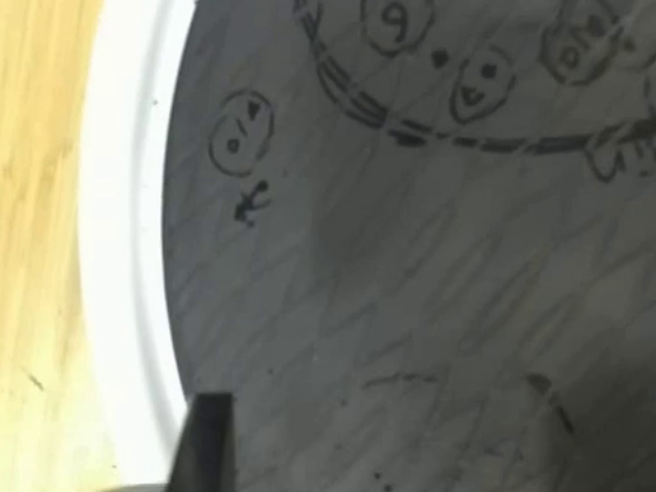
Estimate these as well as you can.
Range to point (548, 385), in mm? Roughly is fine. Spell it out.
Answer: one hundred eighty-one millimetres
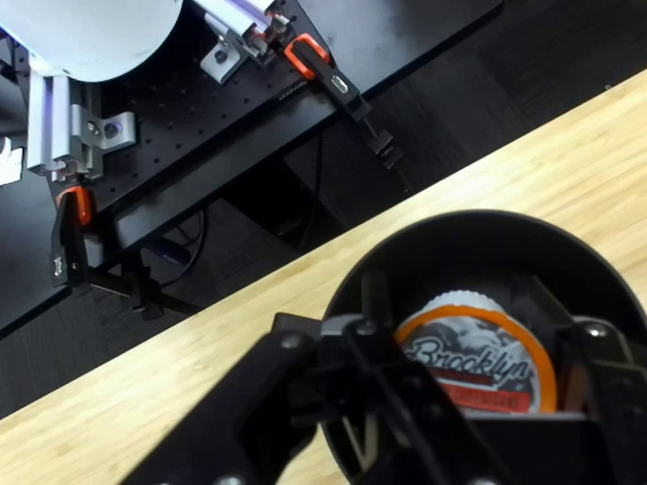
Range to point (58, 103), in mm? Roughly is fine. Spell it out.
Answer: four hundred eighty-five millimetres
